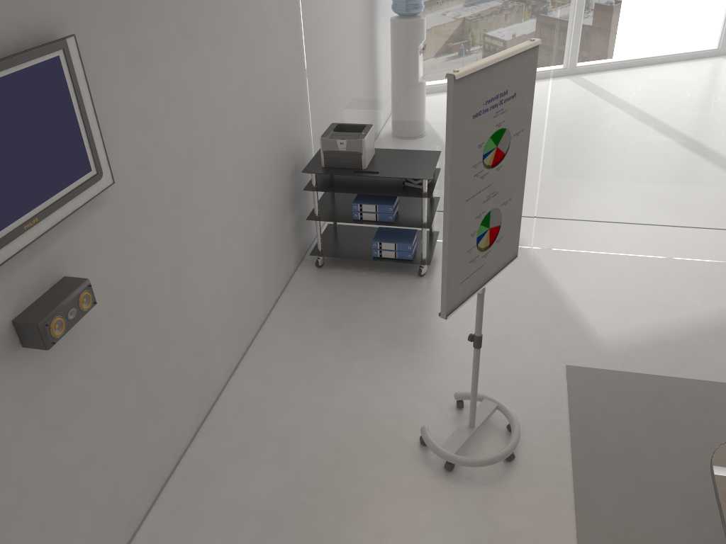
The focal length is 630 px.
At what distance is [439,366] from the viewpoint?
407cm

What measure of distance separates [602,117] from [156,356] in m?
3.54

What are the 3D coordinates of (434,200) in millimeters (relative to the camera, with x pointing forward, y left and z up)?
(5126, -581, 581)

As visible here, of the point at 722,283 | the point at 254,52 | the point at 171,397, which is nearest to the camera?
the point at 171,397

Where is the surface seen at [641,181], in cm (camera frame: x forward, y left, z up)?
(481, -214, 69)

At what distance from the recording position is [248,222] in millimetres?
4138

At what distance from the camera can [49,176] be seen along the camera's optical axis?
2.23 meters

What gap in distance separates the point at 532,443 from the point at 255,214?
227 centimetres

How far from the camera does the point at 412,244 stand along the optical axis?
4878mm

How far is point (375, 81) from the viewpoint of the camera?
4.88 meters

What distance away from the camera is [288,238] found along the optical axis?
16.2 ft

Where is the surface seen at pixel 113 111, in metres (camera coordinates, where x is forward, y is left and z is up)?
(2.65, 1.05, 0.68)

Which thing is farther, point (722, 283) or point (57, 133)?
point (722, 283)

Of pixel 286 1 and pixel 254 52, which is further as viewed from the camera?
pixel 286 1

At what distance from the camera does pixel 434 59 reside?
15.4 feet

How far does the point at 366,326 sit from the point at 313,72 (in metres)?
2.07

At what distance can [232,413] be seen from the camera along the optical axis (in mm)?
3778

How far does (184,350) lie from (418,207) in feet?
7.65

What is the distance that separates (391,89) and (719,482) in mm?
3548

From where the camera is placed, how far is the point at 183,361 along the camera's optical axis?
3437 mm

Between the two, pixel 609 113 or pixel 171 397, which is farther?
pixel 609 113

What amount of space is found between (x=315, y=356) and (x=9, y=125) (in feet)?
8.33

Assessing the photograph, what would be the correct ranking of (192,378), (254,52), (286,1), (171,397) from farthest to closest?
(286,1) → (254,52) → (192,378) → (171,397)
